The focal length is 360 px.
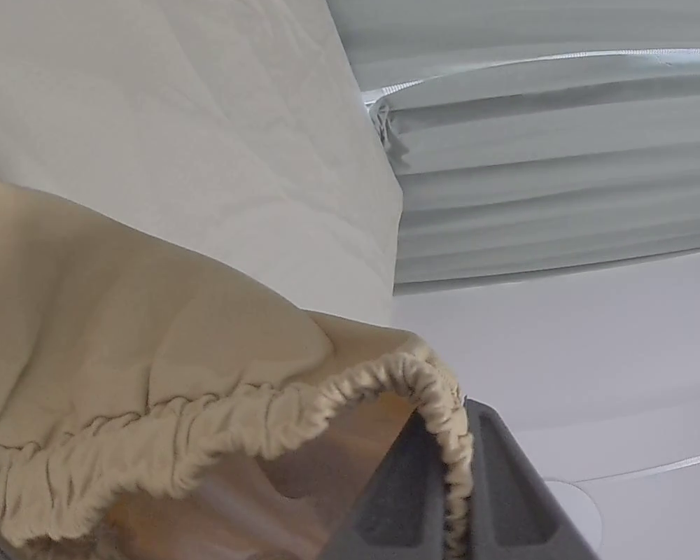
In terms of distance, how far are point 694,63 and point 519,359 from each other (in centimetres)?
173.9

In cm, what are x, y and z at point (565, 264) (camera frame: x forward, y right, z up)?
(184.3, 122.1, 6.1)

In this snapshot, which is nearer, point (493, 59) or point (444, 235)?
point (493, 59)

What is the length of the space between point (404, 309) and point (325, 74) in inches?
63.96

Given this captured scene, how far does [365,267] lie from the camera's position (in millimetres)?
1133

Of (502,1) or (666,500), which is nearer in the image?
(502,1)

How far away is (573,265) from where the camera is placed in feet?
6.06

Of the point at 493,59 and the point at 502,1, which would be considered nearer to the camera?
the point at 502,1

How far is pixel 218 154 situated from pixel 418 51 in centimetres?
85.1

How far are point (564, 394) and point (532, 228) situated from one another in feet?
3.25

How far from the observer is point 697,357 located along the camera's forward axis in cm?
145.2

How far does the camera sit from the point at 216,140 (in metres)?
0.55

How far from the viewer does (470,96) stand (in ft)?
3.73

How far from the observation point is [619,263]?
177.3cm

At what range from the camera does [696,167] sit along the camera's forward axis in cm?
110.0

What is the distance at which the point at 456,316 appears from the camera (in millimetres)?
2152

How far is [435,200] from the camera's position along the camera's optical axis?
5.463 ft

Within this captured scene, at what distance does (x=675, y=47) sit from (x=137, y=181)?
151.9cm

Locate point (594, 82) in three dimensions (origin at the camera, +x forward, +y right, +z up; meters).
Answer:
(0.940, 0.826, 0.679)

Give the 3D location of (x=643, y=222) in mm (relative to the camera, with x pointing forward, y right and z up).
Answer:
(1453, 1494, 251)

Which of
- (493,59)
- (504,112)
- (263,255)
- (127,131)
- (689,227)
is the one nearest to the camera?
(127,131)

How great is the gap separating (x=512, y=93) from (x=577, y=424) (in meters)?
2.05

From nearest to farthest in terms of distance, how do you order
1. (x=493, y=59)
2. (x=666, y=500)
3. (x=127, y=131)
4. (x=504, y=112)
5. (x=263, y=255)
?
(x=127, y=131), (x=263, y=255), (x=493, y=59), (x=504, y=112), (x=666, y=500)
